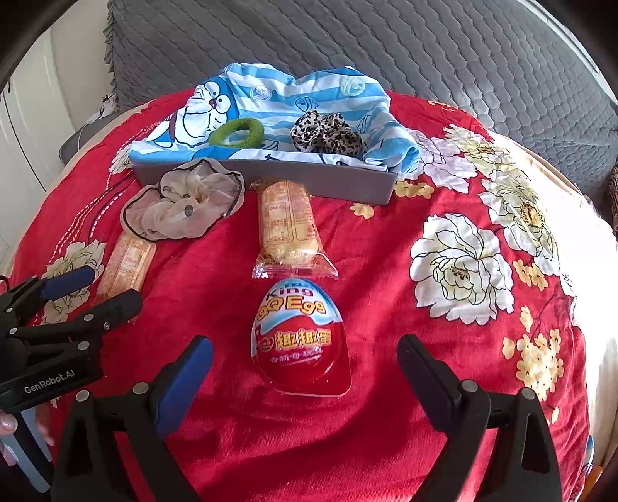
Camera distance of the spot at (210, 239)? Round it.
Around 7 inches.

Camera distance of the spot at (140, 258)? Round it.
Around 7 inches.

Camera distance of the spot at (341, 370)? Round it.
Around 5 inches.

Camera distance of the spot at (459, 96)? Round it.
Around 16 inches.

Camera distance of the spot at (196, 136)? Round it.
Around 12 inches.

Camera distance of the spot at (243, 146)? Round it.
Around 10 inches.

